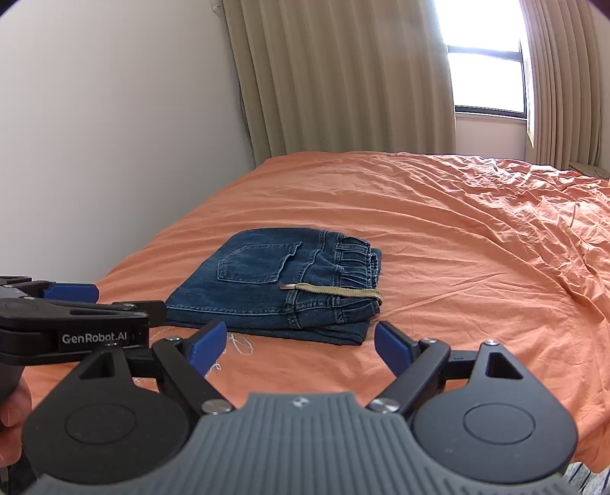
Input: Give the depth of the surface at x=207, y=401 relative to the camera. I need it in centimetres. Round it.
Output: Maybe 6 centimetres.
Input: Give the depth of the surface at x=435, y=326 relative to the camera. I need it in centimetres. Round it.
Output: Maybe 36 centimetres.
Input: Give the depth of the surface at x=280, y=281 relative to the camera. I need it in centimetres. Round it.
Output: Maybe 42 centimetres.
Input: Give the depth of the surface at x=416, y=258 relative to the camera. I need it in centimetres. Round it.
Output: Maybe 51 centimetres.
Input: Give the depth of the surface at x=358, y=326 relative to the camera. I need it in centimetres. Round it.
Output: Maybe 37 centimetres.
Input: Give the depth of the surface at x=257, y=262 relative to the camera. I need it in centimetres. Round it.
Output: Maybe 49 centimetres.
